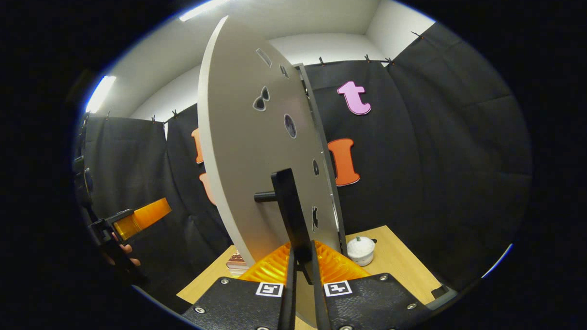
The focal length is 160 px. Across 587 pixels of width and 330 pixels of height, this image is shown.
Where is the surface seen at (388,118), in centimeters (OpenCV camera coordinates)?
(58.9, -34.0, 79.6)

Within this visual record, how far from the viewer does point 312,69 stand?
85.1cm

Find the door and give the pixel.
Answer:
(251, 153)

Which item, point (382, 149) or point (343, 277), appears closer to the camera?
point (343, 277)

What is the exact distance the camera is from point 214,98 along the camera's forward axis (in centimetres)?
9.8

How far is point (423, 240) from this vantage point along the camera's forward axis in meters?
0.740

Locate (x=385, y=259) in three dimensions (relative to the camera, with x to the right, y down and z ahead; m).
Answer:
(0.413, 0.484, 0.485)

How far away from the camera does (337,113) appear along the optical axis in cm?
83.5

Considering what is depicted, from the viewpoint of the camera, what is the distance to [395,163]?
0.798 m

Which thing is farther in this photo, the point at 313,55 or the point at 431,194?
the point at 313,55

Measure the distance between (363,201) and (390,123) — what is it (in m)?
0.572

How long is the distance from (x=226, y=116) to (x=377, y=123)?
36.50 inches

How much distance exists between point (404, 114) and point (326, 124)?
55.7cm

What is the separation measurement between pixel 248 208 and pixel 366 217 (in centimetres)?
94.0

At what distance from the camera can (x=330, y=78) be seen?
835 mm

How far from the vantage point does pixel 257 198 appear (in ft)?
0.390

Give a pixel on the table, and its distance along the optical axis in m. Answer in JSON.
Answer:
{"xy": [406, 264], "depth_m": 0.386}

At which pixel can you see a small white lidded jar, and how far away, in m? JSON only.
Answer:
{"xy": [360, 250], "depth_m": 0.499}

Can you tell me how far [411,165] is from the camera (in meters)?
0.776

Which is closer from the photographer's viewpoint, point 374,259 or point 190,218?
point 374,259
